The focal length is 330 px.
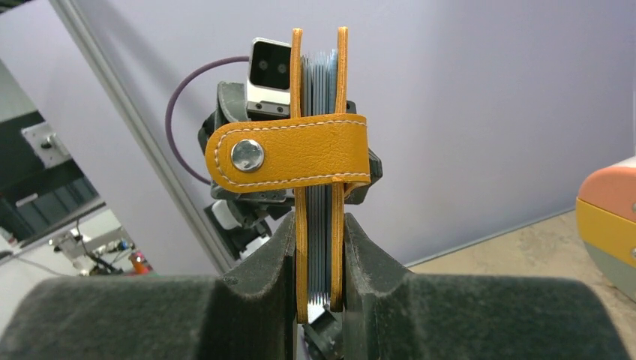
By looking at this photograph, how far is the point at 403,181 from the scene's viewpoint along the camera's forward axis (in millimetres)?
775

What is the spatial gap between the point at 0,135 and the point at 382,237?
1.111m

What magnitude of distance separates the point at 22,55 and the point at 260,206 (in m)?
0.821

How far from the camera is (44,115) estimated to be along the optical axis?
0.830 metres

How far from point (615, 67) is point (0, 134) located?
1566 mm

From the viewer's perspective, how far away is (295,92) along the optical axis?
0.112m

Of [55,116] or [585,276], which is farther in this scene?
[55,116]

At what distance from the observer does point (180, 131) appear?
733 millimetres

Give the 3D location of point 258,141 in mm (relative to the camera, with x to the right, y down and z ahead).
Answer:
(-20, -13, 98)

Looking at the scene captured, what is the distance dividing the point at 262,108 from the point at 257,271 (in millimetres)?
242

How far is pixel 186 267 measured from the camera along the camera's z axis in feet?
3.295

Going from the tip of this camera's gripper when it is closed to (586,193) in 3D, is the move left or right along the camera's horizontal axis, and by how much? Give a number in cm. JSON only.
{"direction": "right", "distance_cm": 41.1}

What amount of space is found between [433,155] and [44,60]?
951mm

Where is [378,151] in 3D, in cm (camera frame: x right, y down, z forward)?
(12.4, -7.9, 74.7)

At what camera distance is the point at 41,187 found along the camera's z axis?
0.989m

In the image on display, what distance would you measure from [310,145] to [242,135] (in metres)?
0.021

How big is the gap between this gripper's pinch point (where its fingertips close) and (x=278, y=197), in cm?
12.1

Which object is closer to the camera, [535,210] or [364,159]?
[364,159]

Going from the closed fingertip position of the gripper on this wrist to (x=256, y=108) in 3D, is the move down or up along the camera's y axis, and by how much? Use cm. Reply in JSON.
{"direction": "up", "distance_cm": 8.6}

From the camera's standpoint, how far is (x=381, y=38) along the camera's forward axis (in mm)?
660

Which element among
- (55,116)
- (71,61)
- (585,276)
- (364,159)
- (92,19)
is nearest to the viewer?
(364,159)

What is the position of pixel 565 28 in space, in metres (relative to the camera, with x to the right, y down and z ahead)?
(0.494, -0.322, 0.658)

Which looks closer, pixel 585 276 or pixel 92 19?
pixel 585 276

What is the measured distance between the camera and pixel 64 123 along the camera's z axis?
834 millimetres

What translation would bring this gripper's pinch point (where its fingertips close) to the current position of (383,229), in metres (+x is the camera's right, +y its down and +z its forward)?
(0.151, 0.097, 0.672)

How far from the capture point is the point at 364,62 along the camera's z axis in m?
0.676

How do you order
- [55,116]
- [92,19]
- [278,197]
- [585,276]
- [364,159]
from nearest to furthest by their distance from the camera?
1. [364,159]
2. [278,197]
3. [585,276]
4. [92,19]
5. [55,116]
